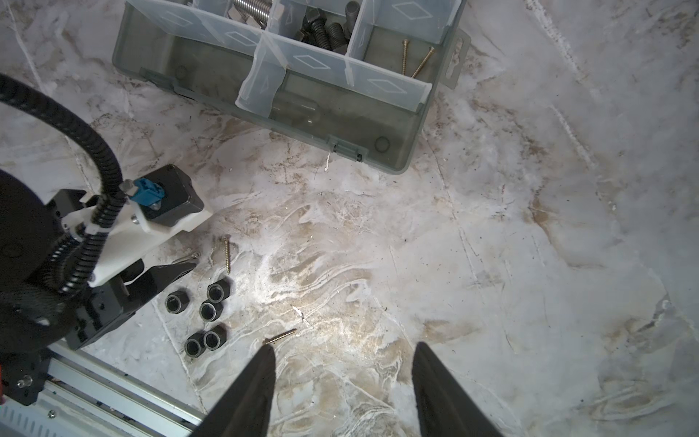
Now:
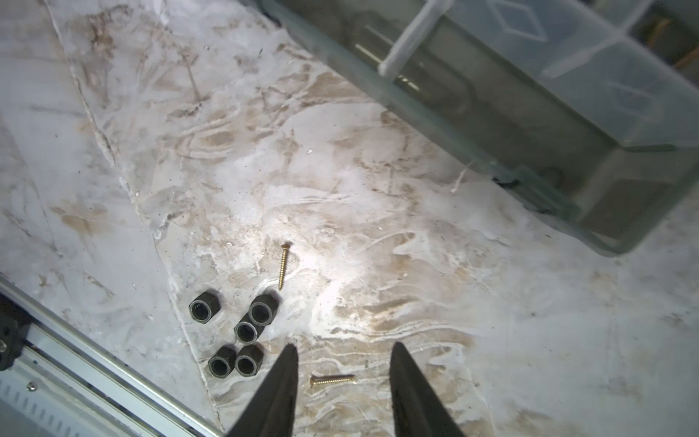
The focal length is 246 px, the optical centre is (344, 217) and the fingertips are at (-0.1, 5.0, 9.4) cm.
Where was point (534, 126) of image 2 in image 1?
[361, 116]
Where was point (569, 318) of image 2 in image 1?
[431, 236]
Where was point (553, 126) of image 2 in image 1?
[372, 113]
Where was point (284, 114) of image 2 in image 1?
[211, 151]
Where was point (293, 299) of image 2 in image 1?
[239, 278]
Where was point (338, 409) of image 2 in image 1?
[291, 364]
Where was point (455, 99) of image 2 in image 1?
[310, 114]
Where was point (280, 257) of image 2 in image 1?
[225, 249]
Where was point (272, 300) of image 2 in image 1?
[224, 283]
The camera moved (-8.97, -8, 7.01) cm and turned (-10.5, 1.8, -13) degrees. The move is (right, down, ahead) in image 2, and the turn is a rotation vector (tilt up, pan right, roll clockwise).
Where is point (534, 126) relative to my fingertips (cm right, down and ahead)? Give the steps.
Match in image 1: (361, 116)
Lens distortion: small
With the camera's turn undone = (361, 116) rotated by (10.5, -1.8, 13) degrees = (384, 66)
Disparity in x = 384 - 534 = -150 px
Pixels from centre = 384 - 344 = 40 px
Depth = (focal length * move right - pixels from centre * move ahead) / disparity = (246 * (-8.97) - 40 * 7.01) / (-150) = (-2206.62 - 280.4) / (-150) = -2487.02 / (-150) = 16.6 cm
Right of the camera ~ 12.9 cm
Down from the camera ~ -5.8 cm
Offset = (right, down, depth) - fingertips = (12.9, -5.8, 16.6) - (-0.1, 5.0, 9.4) = (13.0, -10.8, 7.2) cm
Is that point where the fingertips would close? no
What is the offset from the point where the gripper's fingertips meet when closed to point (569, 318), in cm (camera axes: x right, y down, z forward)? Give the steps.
Match in image 1: (431, 236)
Lens distortion: small
With the camera's turn undone = (431, 236) rotated by (10.5, -1.8, 13) degrees = (421, 209)
Disparity in x = 421 - 569 = -148 px
Pixels from centre = 421 - 344 = 77 px
Depth = (focal length * move right - pixels from centre * move ahead) / disparity = (246 * (-8.97) - 77 * 7.01) / (-148) = (-2206.62 - 539.77) / (-148) = -2746.39 / (-148) = 18.6 cm
Right of the camera ~ 17.2 cm
Down from the camera ~ 7.2 cm
Offset = (right, down, depth) - fingertips = (17.2, 7.2, 18.6) - (-0.1, 5.0, 9.4) = (17.3, 2.2, 9.2) cm
Is that point where the fingertips would close? no
